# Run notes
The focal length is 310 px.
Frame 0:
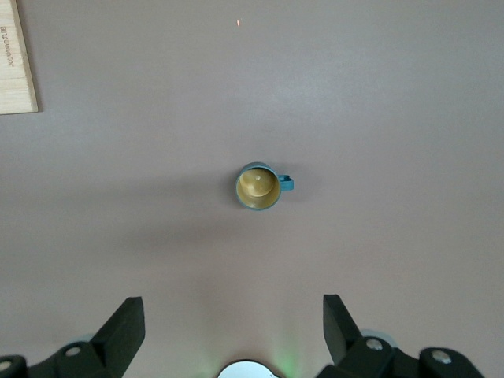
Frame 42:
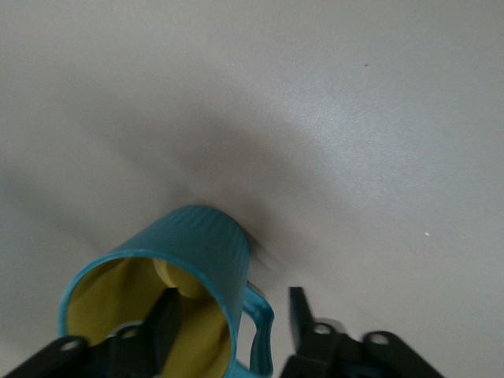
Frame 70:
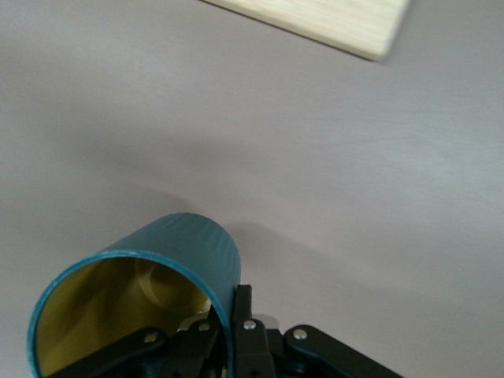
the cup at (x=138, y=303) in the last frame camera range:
20 cm
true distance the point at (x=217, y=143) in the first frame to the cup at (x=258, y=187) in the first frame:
12 cm
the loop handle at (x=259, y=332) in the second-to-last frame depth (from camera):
19 cm
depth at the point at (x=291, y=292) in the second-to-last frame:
15 cm
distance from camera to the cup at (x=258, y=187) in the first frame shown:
63 cm
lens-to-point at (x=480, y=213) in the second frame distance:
20 cm
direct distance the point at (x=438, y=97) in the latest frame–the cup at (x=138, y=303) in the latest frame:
27 cm
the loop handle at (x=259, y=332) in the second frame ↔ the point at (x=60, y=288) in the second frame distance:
17 cm
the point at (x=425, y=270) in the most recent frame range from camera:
26 cm
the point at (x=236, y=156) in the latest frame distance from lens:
26 cm
